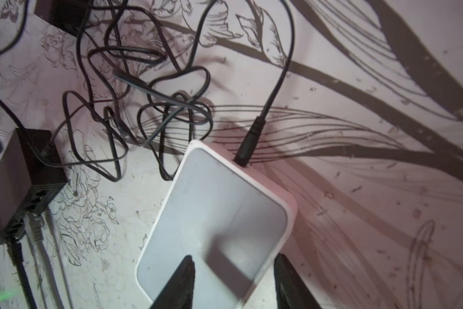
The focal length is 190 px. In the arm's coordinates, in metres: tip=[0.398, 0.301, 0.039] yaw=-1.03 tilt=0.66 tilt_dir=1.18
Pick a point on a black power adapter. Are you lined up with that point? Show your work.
Black power adapter: at (25, 184)
Where the gripper would land if lowered straight down: (232, 264)
Error right in the image ≈ -0.221 m
Error up in the image ≈ 0.032 m
Image right, in the arm's axes = (cos(yaw), sin(yaw)) = (cos(-1.03), sin(-1.03)) = (0.515, -0.857)
Image up, in the arm's axes = (-sin(yaw), cos(yaw)) = (0.857, 0.515)
Move = error right × image right + error up × image up = -0.221 × (0.515, -0.857) + 0.032 × (0.857, 0.515) = (-0.086, 0.206) m
Target = tip + move = (0.398, 0.301) + (-0.086, 0.206) = (0.312, 0.507) m
Length of the move = √((-0.086)² + 0.206²) = 0.223 m
Lined up (within 0.02 m)? 0.223 ≥ 0.02, so no
